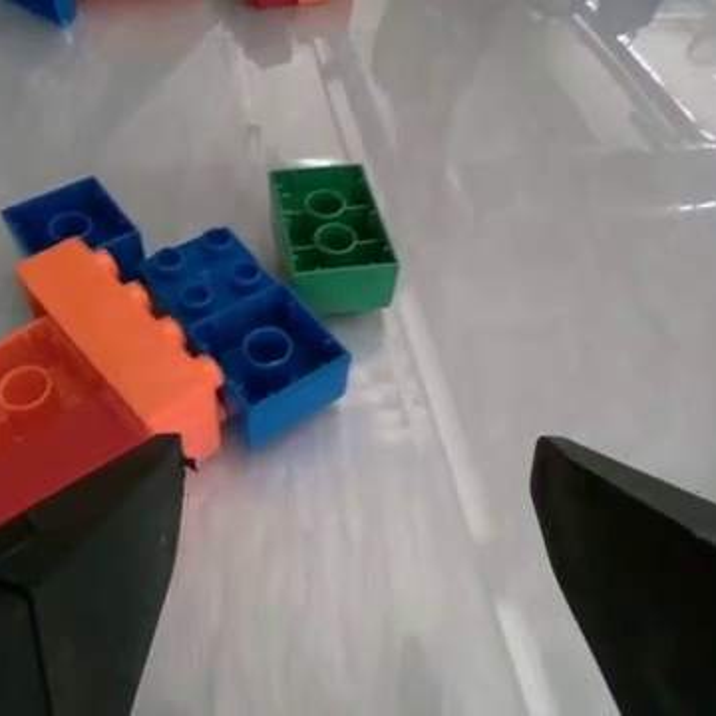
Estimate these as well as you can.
From the jaws, the orange block at (2, 430) is off to the left as seen in the photo.
Horizontal move in the image needed to bring the green block at (335, 235) to the orange block at (2, 430): left.
The vertical direction in the image that takes the gripper away from the green block at (335, 235) is down.
Looking at the image, the green block at (335, 235) is positioned relative to the orange block at (2, 430) in this vertical direction: up.
